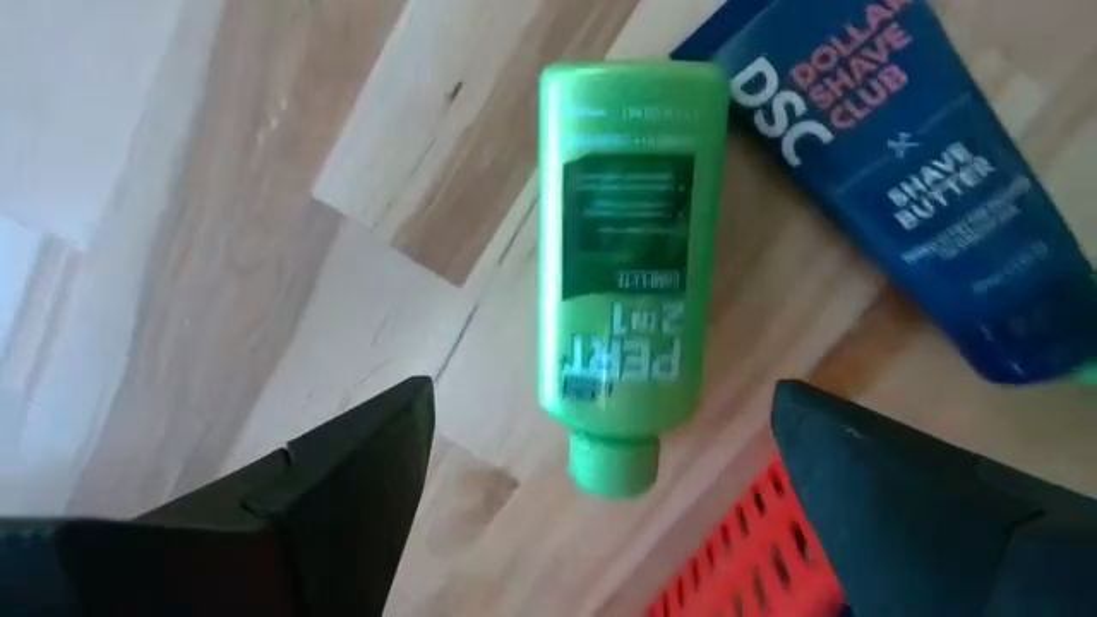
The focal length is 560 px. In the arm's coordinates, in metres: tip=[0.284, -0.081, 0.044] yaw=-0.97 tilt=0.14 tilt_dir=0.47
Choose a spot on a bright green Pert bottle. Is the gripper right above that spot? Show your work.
Bright green Pert bottle: pixel (635, 113)
Going straight down, the gripper lands at: (598, 393)
Offset right in the image ≈ 0.005 m
Offset up in the image ≈ 0.057 m
Image right, in the arm's axes = (cos(yaw), sin(yaw)) = (cos(-0.97), sin(-0.97)) = (0.565, -0.825)
Image up, in the arm's axes = (-sin(yaw), cos(yaw)) = (0.825, 0.565)
Move = offset right × image right + offset up × image up = 0.005 × (0.565, -0.825) + 0.057 × (0.825, 0.565) = (0.050, 0.028) m
Target = tip + move = (0.284, -0.081) + (0.050, 0.028) = (0.334, -0.053) m
Distance to move = √(0.050² + 0.028²) = 0.057 m
Lined up (within 0.02 m)? 0.057 ≥ 0.02, so no
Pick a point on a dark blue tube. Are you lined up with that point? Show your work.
Dark blue tube: pixel (859, 100)
Going straight down, the gripper lands at: (598, 393)
Offset right in the image ≈ 0.051 m
Offset up in the image ≈ 0.061 m
Image right, in the arm's axes = (cos(yaw), sin(yaw)) = (cos(-0.97), sin(-0.97)) = (0.565, -0.825)
Image up, in the arm's axes = (-sin(yaw), cos(yaw)) = (0.825, 0.565)
Move = offset right × image right + offset up × image up = 0.051 × (0.565, -0.825) + 0.061 × (0.825, 0.565) = (0.079, -0.008) m
Target = tip + move = (0.284, -0.081) + (0.079, -0.008) = (0.363, -0.089) m
Distance to move = √(0.079² + (-0.008)²) = 0.079 m
Lined up (within 0.02 m)? 0.079 ≥ 0.02, so no
